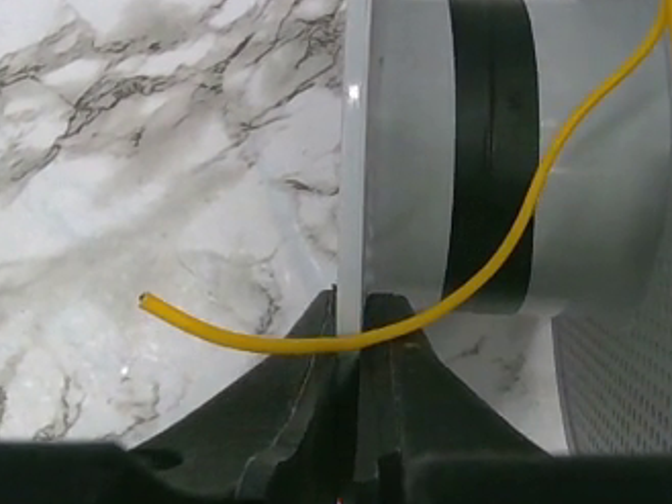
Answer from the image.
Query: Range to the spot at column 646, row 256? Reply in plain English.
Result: Looks like 6.4 inches.
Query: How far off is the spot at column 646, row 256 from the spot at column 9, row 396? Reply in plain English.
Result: About 9.3 inches.
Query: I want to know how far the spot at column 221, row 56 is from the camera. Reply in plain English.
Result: The camera is 12.3 inches from the spot at column 221, row 56.
